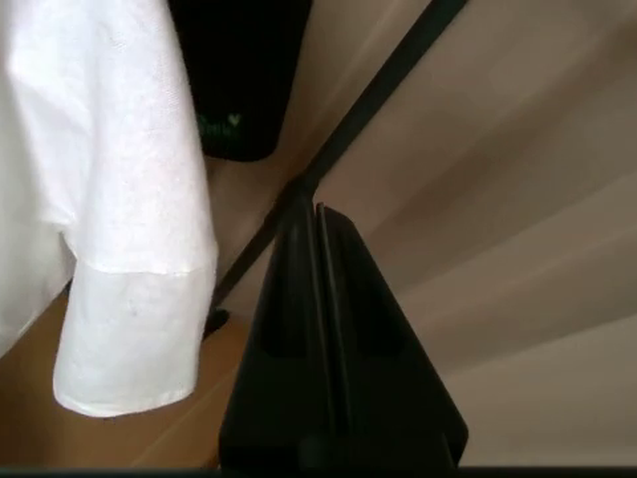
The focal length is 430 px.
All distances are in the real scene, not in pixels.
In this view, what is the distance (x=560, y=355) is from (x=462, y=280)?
165mm

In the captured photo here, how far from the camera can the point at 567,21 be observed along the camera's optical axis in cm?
43.7

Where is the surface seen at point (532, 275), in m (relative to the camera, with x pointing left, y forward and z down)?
(-0.285, 0.599, 0.049)

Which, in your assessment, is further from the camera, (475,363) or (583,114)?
(475,363)

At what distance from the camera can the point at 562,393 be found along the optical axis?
67.9cm

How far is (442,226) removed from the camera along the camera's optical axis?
653 mm

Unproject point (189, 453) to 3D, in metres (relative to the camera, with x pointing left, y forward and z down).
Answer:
(0.315, 1.027, 0.524)

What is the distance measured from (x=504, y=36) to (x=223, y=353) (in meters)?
1.003

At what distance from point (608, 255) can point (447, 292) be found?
0.238m

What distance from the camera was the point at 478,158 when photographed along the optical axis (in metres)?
0.569

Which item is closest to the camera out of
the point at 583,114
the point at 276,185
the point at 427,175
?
the point at 583,114

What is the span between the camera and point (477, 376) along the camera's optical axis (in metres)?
0.783

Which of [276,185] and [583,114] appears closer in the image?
[583,114]

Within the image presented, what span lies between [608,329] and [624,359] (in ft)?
0.151

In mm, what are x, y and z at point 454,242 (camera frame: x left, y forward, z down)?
(-199, 651, 5)

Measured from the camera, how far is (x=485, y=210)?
592 millimetres

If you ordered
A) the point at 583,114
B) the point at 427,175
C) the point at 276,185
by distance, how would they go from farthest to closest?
1. the point at 276,185
2. the point at 427,175
3. the point at 583,114

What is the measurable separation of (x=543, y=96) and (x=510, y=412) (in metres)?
0.551

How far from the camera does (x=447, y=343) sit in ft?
2.600

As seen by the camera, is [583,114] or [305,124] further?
[305,124]

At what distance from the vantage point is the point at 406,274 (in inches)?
29.48

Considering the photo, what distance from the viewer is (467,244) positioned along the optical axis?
0.635 m

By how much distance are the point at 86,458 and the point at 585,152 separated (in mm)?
1075
